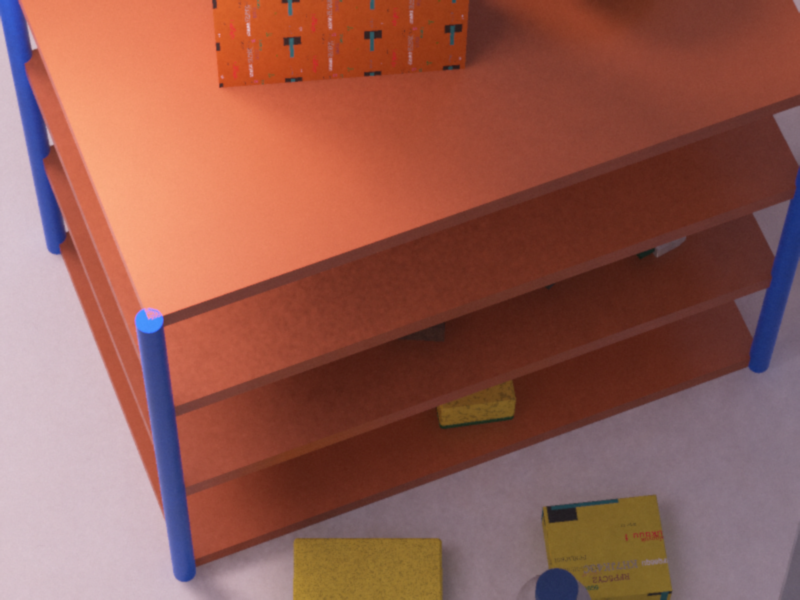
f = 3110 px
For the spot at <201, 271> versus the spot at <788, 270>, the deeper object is the spot at <788, 270>.
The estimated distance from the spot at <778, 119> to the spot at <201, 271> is 0.71m.
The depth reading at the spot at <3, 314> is 2.41m.
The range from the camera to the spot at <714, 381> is 2.39m.
